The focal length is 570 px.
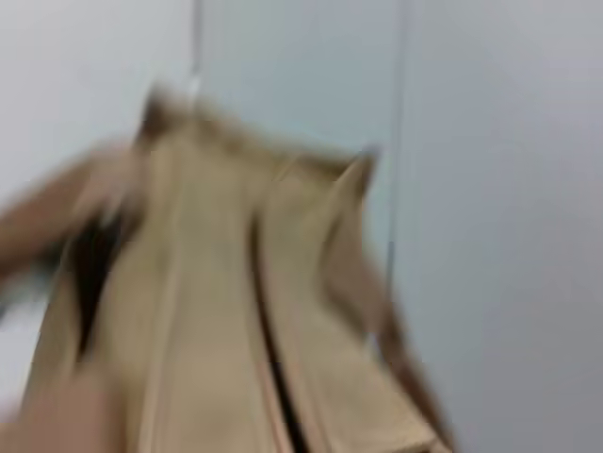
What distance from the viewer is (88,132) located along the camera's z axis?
2.540ft

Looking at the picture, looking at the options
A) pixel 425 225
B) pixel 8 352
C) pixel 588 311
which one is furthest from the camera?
pixel 8 352

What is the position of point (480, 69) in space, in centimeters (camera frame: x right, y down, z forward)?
(15.1, -13.8, 50.0)

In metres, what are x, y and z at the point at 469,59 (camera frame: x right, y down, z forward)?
(0.143, -0.149, 0.510)

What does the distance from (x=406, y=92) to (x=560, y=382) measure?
29.6cm

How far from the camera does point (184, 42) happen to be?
0.844 m

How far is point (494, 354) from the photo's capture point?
0.505 meters

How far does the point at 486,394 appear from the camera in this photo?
0.513 metres

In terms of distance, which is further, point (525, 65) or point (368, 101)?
point (368, 101)

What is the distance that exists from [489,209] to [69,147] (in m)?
0.550

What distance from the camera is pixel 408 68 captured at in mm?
561

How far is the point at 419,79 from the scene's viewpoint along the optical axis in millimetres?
551

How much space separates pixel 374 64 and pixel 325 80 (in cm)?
7.6

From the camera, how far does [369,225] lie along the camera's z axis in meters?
0.606

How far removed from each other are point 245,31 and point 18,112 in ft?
1.009

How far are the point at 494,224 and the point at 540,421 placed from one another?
0.167 metres

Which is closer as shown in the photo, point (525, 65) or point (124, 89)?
point (525, 65)

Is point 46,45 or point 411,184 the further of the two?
point 46,45

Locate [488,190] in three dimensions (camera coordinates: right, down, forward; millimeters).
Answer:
(157, -33, 497)

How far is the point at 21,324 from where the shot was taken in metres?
0.740

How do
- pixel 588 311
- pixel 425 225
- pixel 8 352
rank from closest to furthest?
pixel 588 311 → pixel 425 225 → pixel 8 352

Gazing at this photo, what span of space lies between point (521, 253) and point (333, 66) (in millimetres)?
303

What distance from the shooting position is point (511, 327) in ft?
1.616
